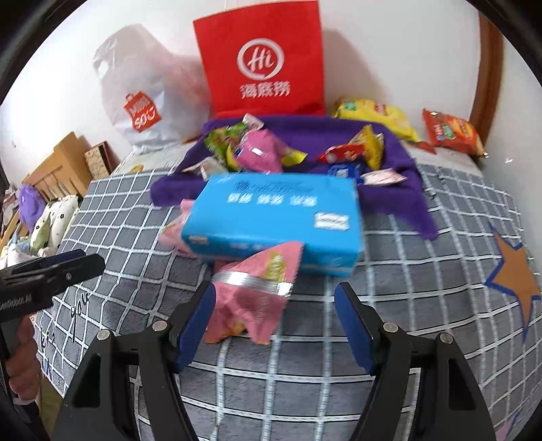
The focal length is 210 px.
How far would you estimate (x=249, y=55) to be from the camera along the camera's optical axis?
0.905 ft

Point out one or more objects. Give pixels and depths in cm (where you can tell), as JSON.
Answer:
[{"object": "white Miniso bag", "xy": [142, 102], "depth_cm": 31.2}, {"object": "blue box", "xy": [274, 217], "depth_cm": 16.9}, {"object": "yellow chip bag", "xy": [376, 119], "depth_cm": 33.9}, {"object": "red paper bag", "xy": [264, 64], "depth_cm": 29.1}, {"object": "red chip bag", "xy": [451, 132]}, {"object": "purple cloth", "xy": [400, 159], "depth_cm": 24.2}]

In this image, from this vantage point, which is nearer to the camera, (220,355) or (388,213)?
(220,355)

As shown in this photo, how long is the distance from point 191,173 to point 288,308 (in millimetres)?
227

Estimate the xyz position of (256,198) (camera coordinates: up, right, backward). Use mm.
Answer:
(28, -17, -183)

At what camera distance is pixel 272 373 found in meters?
0.138

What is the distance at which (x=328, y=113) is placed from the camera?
0.426 metres

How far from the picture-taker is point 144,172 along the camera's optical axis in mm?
333

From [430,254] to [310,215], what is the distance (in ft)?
0.510

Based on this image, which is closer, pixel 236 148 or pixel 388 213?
pixel 388 213

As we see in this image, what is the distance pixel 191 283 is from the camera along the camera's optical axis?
20.1 centimetres

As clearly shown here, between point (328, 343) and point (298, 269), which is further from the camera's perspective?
point (298, 269)

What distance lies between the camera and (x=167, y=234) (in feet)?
0.710

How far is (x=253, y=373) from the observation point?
0.458 feet

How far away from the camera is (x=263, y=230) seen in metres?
0.165

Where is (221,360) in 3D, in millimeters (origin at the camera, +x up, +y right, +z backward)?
(-110, -46, -148)

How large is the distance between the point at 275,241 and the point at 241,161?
0.136 metres

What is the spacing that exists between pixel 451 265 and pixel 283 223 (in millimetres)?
200
